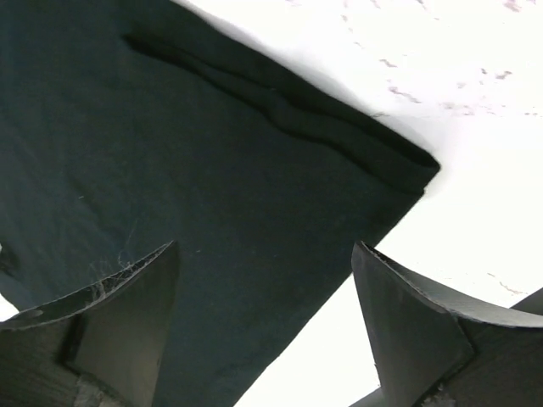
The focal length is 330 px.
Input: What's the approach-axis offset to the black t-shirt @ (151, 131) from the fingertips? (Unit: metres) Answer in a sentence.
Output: Moving straight along its axis, the tool tip reaches the level of the black t-shirt @ (151, 131) after 0.091 m.
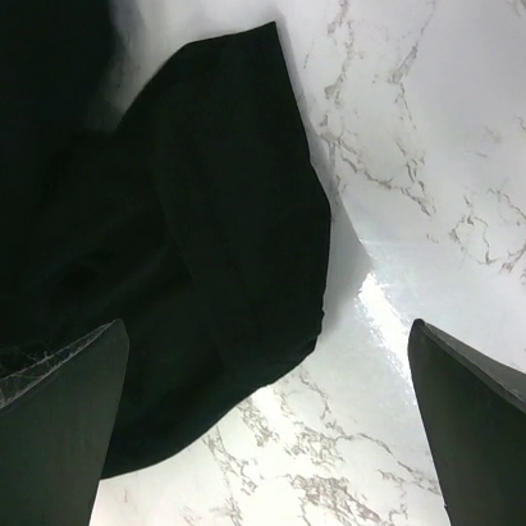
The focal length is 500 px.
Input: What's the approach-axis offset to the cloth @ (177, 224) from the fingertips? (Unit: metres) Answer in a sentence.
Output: Moving straight along its axis, the tool tip reaches the level of the cloth @ (177, 224) after 0.083 m.
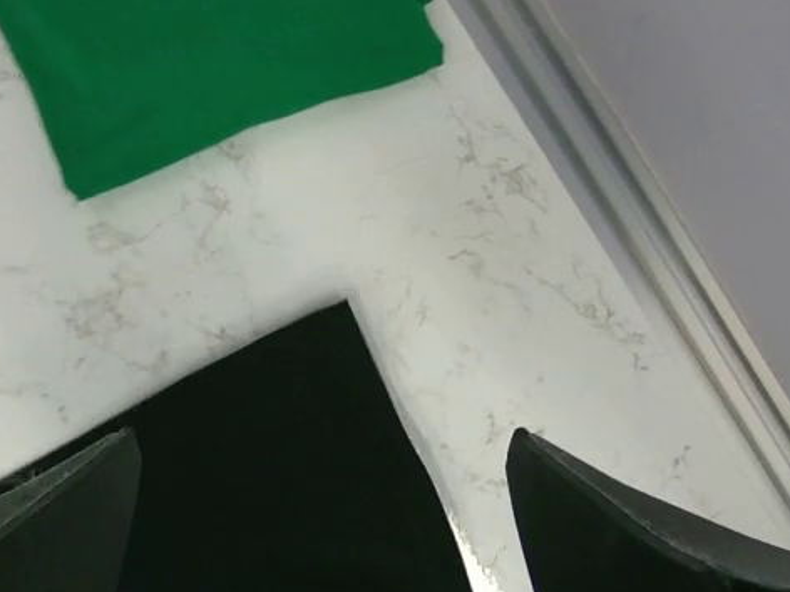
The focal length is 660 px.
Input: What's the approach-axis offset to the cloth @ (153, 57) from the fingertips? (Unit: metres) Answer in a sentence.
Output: Moving straight along its axis, the tool tip reaches the level of the cloth @ (153, 57) after 0.279 m.
